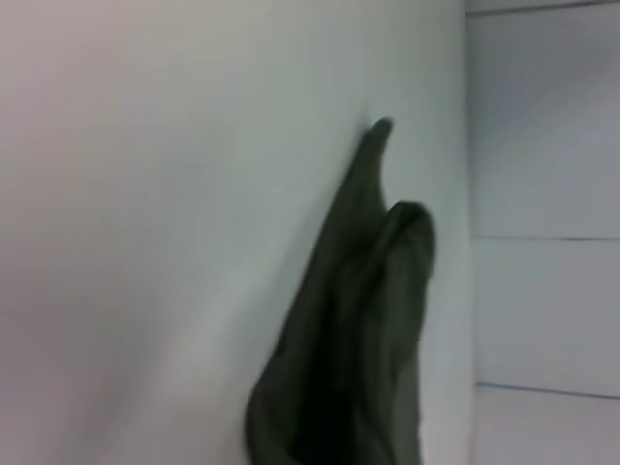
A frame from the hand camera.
The z-distance from the camera to the spot at pixel (534, 309) is 43.8 in.
The z-distance from the camera to the spot at pixel (293, 306) is 8.9 in.
The z-distance from the camera to the spot at pixel (594, 375) is 45.2 in.
